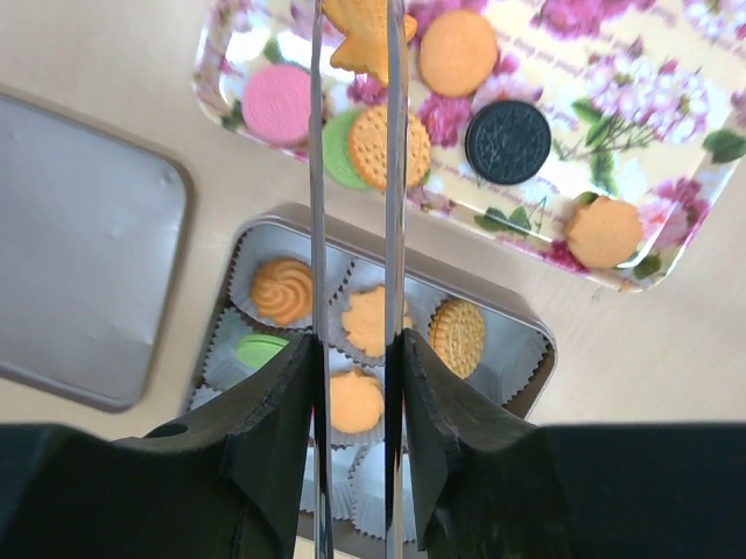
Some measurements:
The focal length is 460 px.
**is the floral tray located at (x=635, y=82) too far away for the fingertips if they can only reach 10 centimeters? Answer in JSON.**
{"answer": true}

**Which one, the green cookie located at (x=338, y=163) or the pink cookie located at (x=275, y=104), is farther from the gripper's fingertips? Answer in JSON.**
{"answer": "pink cookie"}

